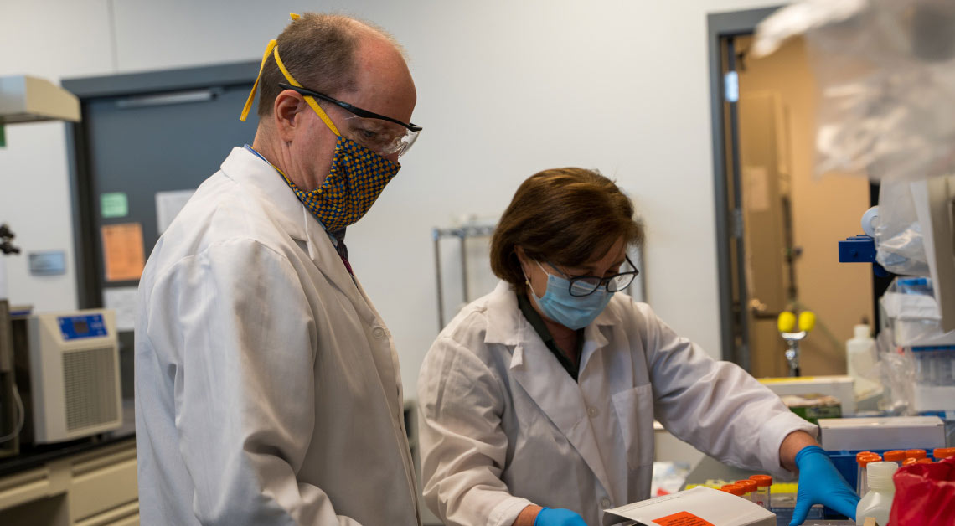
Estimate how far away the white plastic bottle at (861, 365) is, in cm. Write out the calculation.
Endpoints: (856, 324), (866, 397)
True span ≈ 21.8 cm
Span in the image = √((866 − 856)² + (397 − 324)²) = 74 px
Focal length ≈ 850 px
Distance from the camera = focal length × true span / span in the image = 850 × 21.8 / 74 = 250.4 cm
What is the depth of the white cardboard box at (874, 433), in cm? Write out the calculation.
Endpoints: (819, 434), (945, 432)
True span ≈ 22.0 cm
Span in the image = √((945 − 819)² + (434 − 432)²) = 126 px
Distance from the camera = focal length × true span / span in the image = 850 × 22.0 / 126 = 148.4 cm
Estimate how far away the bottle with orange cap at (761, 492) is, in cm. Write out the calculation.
Endpoints: (768, 475), (766, 509)
True span ≈ 5.0 cm
Span in the image = √((768 − 766)² + (509 − 475)²) = 34 px
Distance from the camera = focal length × true span / span in the image = 850 × 5.0 / 34 = 125.0 cm
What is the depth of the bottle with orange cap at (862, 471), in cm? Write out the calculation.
Endpoints: (878, 454), (858, 495)
True span ≈ 6.5 cm
Span in the image = √((878 − 858)² + (495 − 454)²) = 46 px
Distance from the camera = focal length × true span / span in the image = 850 × 6.5 / 46 = 120.1 cm
